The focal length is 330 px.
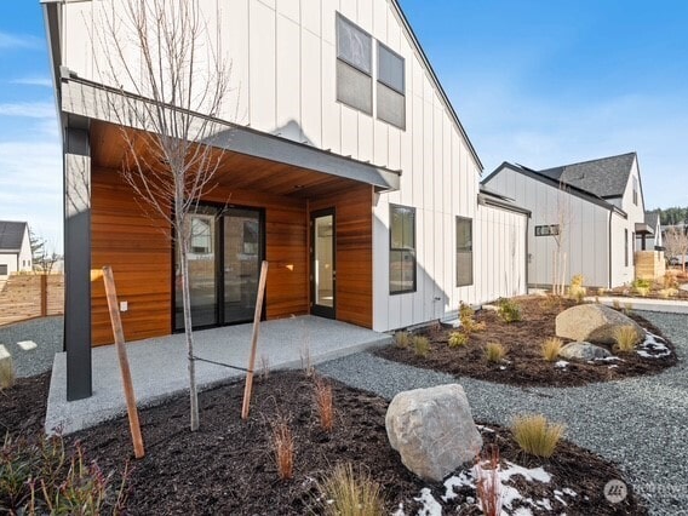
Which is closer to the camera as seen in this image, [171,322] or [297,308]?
[171,322]

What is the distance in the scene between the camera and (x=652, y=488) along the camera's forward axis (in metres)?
2.09

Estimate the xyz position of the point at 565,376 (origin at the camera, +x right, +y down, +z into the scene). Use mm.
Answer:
(2824, 1506, 4239)

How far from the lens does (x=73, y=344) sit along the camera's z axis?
325 centimetres

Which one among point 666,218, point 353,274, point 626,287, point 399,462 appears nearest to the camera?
point 399,462

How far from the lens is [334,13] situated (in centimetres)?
601

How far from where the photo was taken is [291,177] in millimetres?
5666

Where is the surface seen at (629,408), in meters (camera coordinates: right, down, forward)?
(2.86, 1.51, 3.32)

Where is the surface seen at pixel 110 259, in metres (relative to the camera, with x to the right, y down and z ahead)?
(-3.63, 0.03, 5.21)

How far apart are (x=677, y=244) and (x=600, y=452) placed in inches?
869

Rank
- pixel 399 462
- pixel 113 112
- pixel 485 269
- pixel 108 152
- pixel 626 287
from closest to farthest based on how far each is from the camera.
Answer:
1. pixel 399 462
2. pixel 113 112
3. pixel 108 152
4. pixel 485 269
5. pixel 626 287

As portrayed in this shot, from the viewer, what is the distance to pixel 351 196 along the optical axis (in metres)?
6.56

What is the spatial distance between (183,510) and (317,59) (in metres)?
6.18

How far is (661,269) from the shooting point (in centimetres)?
1713

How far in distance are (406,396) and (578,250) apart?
14.6m

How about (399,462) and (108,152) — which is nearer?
(399,462)

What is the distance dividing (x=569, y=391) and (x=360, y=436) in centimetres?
276

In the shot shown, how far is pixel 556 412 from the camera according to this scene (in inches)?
128

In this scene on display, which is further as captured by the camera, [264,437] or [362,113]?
[362,113]

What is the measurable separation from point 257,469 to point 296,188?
5173 millimetres

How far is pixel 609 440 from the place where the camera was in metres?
2.71

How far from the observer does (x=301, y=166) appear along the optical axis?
4.84m

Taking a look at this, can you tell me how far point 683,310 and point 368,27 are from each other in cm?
1011
